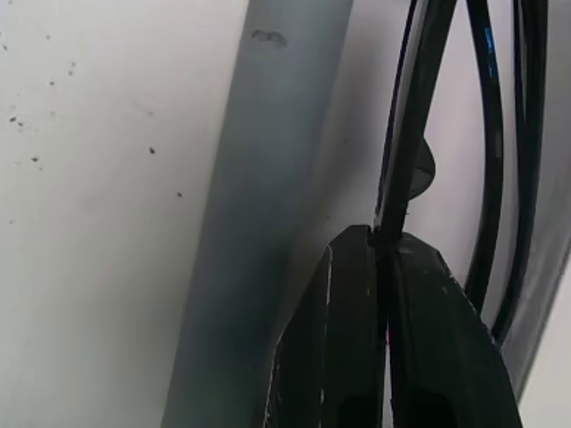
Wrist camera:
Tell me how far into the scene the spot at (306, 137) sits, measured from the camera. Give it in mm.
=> Looks like 137 mm.
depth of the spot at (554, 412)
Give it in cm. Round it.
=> Roughly 22 cm from the viewpoint.
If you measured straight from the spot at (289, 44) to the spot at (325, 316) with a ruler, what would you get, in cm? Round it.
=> 7 cm
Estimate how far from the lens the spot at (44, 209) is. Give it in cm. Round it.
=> I'd estimate 15 cm.
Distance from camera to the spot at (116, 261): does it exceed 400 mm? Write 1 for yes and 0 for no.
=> 0
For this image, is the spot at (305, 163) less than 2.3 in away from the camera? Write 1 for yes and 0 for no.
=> 0
